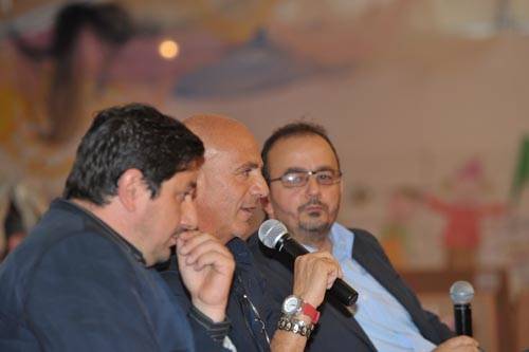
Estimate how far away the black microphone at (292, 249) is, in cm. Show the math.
Opposite edges: (261, 224), (352, 307)
Real span parallel to the image plane ≈ 22.3 cm
Span in the image = √((352 - 261)² + (307 - 224)²) = 123 px
Focal length ≈ 3210 px
Depth = focal length × real span / span in the image = 3210 × 22.3 / 123 = 582.0 cm
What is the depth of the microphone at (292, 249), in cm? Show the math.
Opposite edges: (261, 224), (351, 306)
Real span parallel to the image plane ≈ 22.1 cm
Span in the image = √((351 - 261)² + (306 - 224)²) = 122 px
Depth = focal length × real span / span in the image = 3210 × 22.1 / 122 = 581.5 cm
